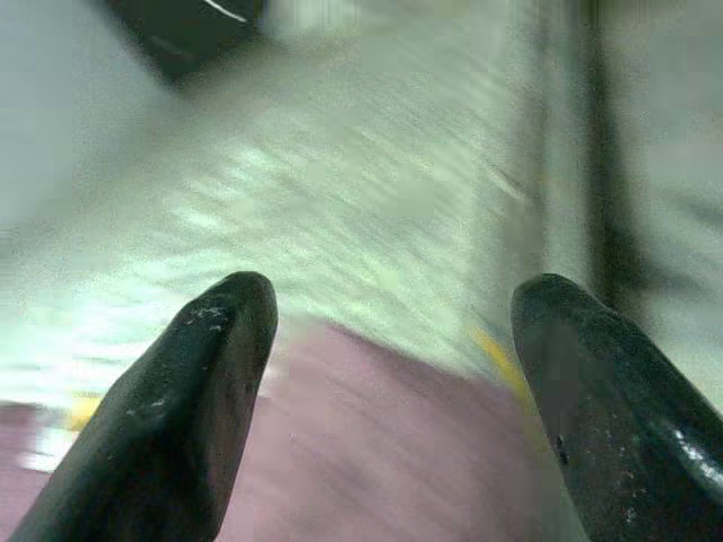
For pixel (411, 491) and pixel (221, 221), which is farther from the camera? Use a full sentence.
Comparing pixel (411, 491) with pixel (221, 221), the object at greater depth is pixel (221, 221).

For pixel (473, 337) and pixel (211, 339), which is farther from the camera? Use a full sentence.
Comparing pixel (473, 337) with pixel (211, 339), the object at greater depth is pixel (473, 337).

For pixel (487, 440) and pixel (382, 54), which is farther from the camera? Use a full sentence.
Comparing pixel (487, 440) with pixel (382, 54), the object at greater depth is pixel (382, 54).

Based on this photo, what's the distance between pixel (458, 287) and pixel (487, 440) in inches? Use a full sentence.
A string stretched from pixel (458, 287) to pixel (487, 440) would measure 4.6 inches.

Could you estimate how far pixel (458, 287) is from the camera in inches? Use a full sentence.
Along the camera's viewing axis, pixel (458, 287) is 12.9 inches out.

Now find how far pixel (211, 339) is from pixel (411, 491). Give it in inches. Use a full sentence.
The direct distance between pixel (411, 491) and pixel (211, 339) works out to 7.7 inches.

